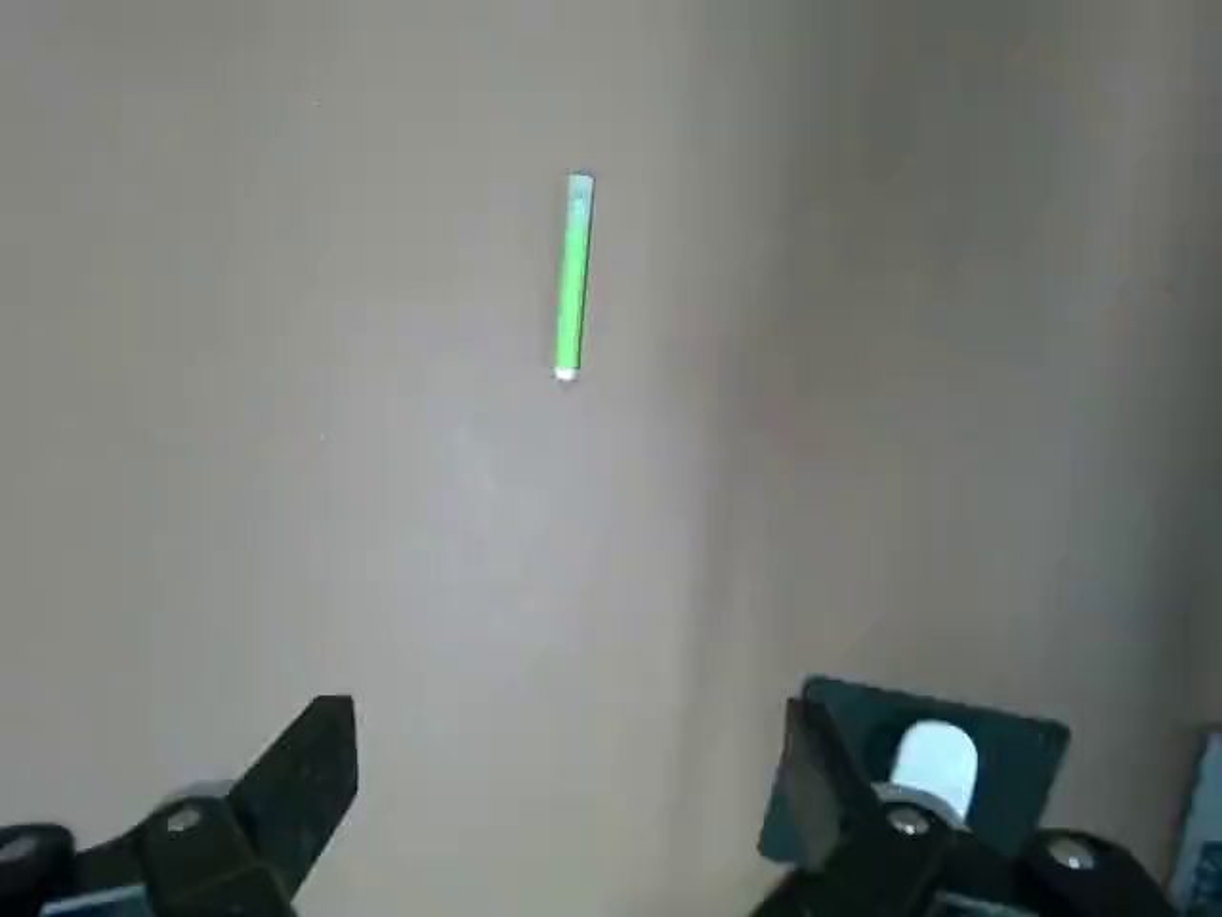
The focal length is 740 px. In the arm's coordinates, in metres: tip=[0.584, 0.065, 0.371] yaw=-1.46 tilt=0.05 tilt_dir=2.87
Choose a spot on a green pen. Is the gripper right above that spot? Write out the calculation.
Green pen: at (569, 310)
Going straight down, the gripper lands at: (621, 448)
Offset right in the picture: about -0.035 m
Offset up in the picture: about 0.096 m
Picture right, in the arm's axes = (cos(yaw), sin(yaw)) = (cos(-1.46), sin(-1.46)) = (0.111, -0.994)
Picture up, in the arm's axes = (-sin(yaw), cos(yaw)) = (0.994, 0.111)
Move = offset right * picture right + offset up * picture up = -0.035 * (0.111, -0.994) + 0.096 * (0.994, 0.111) = (0.092, 0.045) m
Target = tip + move = (0.584, 0.065) + (0.092, 0.045) = (0.676, 0.110) m
Distance to move = sqrt(0.092^2 + 0.045^2) = 0.102 m
Lined up (within 0.02 m)? 0.102 >= 0.02, so no
